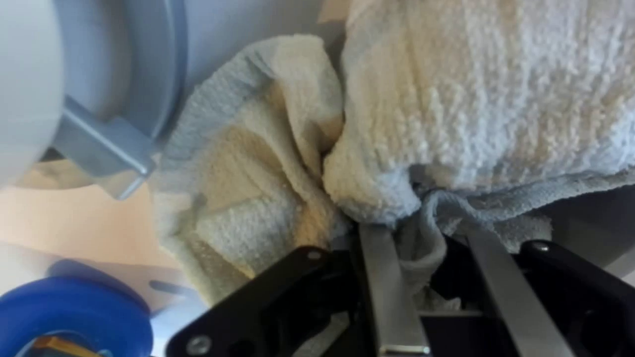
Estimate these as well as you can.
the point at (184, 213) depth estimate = 14.4 cm
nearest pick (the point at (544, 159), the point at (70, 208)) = the point at (544, 159)
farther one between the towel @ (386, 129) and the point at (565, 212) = the point at (565, 212)
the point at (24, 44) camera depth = 8.2 cm
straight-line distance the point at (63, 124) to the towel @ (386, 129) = 9.8 cm
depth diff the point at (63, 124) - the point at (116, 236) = -6.4 cm
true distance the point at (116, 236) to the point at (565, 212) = 19.9 cm
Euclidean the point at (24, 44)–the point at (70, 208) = 10.7 cm
